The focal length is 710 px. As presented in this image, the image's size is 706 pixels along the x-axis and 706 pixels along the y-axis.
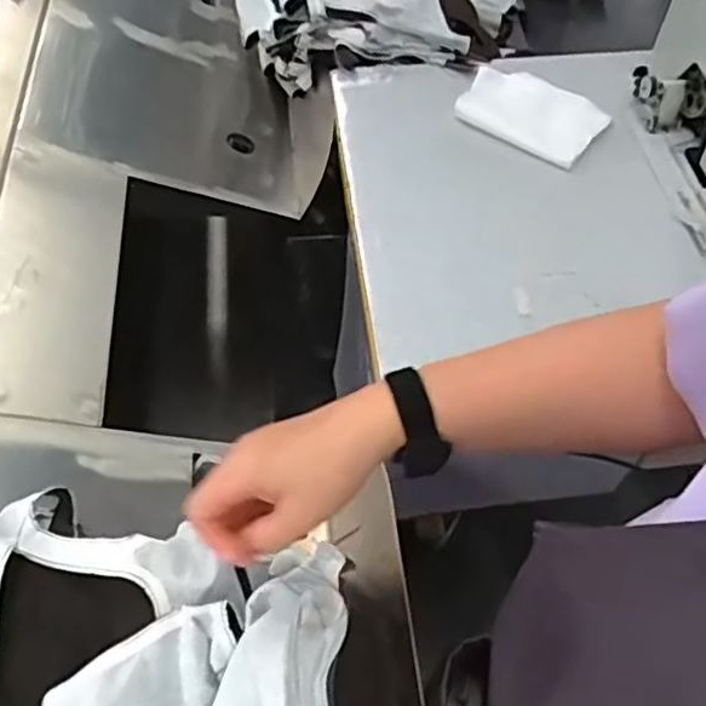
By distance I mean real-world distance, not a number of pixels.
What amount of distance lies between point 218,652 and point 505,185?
619mm

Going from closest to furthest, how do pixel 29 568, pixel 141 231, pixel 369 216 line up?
pixel 29 568 → pixel 369 216 → pixel 141 231

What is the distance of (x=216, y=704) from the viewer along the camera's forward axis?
46.3 cm

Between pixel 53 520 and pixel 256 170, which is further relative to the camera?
pixel 256 170

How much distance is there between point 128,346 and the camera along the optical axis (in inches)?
50.04

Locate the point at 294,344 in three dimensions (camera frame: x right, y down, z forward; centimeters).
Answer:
(-11.4, -1.7, 139.3)

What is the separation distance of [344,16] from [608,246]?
0.478 meters

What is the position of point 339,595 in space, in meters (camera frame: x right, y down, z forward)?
(-0.010, 0.173, 0.508)

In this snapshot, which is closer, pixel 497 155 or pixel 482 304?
pixel 482 304

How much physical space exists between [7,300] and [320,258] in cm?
71.4

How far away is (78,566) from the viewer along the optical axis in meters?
0.503

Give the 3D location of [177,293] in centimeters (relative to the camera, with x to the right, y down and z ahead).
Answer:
(-32.5, -11.0, 131.2)

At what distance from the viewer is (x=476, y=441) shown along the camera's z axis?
0.428 metres

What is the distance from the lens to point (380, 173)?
84.9 centimetres

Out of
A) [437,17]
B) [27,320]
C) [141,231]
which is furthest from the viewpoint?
[141,231]

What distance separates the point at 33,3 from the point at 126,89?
18.7 cm

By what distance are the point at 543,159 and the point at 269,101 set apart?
0.433 metres

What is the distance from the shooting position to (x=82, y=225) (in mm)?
806

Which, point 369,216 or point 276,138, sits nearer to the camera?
point 369,216

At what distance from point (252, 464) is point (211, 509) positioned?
42 mm

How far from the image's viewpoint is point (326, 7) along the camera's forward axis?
954 millimetres

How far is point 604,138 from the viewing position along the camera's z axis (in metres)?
0.883

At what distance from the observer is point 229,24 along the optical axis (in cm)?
115.2
